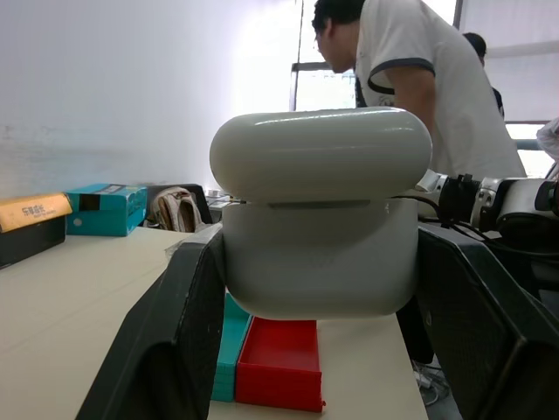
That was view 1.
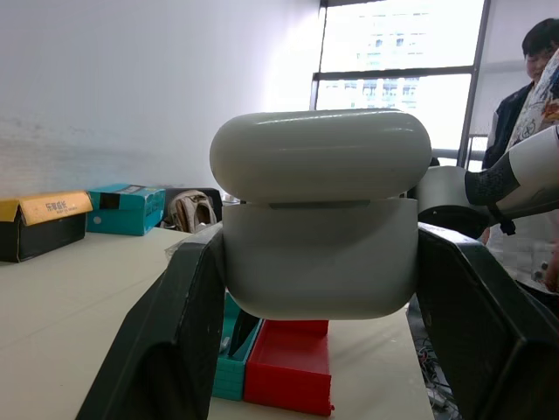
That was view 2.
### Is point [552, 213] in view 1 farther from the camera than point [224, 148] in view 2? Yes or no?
Yes

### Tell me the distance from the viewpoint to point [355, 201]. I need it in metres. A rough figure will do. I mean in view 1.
0.08

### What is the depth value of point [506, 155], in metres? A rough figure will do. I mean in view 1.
0.79

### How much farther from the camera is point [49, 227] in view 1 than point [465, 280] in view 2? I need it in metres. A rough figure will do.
0.63

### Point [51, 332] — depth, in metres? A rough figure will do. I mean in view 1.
0.39

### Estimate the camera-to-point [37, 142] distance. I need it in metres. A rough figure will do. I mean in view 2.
0.85

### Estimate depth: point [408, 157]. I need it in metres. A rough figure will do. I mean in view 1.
0.07

